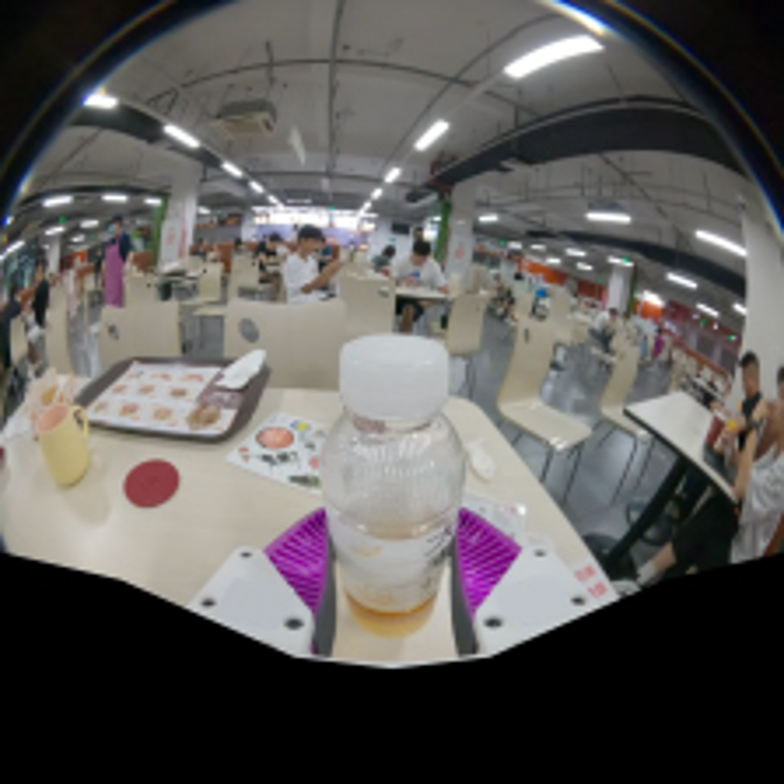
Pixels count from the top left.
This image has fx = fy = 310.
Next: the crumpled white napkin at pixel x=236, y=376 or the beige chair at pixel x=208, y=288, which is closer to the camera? crumpled white napkin
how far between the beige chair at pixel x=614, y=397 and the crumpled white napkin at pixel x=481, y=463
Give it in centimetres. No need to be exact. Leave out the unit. 172
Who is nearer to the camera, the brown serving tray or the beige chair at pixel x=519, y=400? brown serving tray
